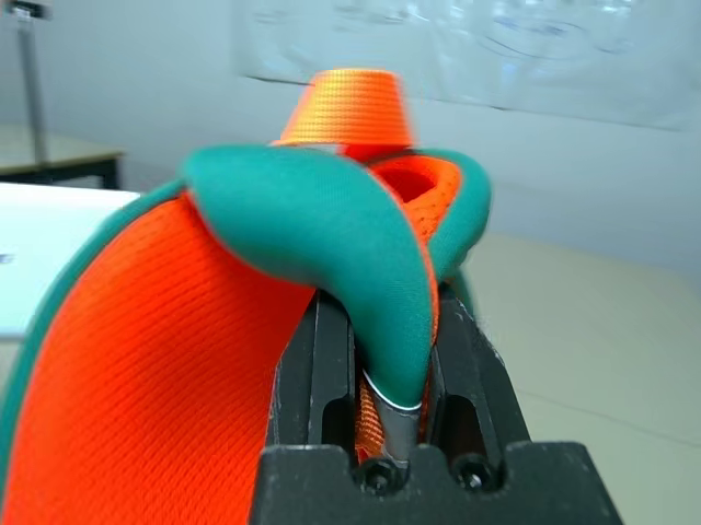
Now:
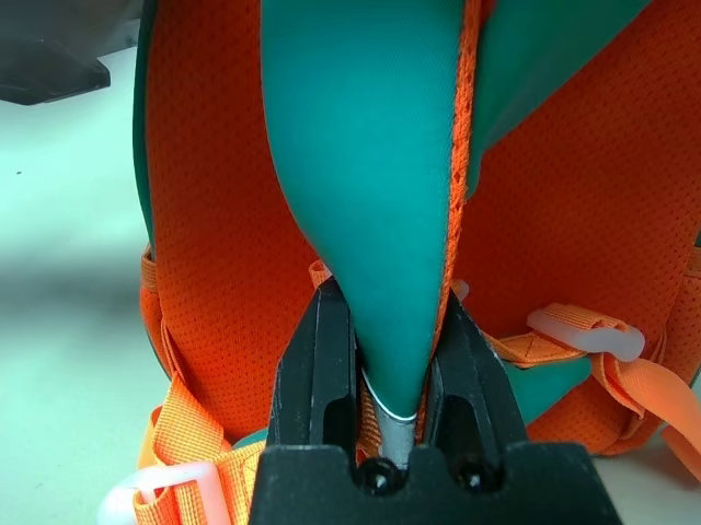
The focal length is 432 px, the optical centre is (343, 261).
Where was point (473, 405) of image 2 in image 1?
on the gripper
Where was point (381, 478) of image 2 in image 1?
on the gripper
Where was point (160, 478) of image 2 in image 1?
out of view
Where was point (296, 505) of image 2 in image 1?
on the gripper
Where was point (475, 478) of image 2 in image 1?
on the gripper
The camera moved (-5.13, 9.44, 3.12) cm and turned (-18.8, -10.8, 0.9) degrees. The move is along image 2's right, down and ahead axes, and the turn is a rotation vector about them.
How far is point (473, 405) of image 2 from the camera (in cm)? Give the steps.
Same point in image 1: it moves with the camera, so can't triangulate
Depth ≈ 7.3 cm
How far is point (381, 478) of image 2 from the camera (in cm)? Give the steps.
Same point in image 1: it moves with the camera, so can't triangulate
Depth ≈ 6.3 cm
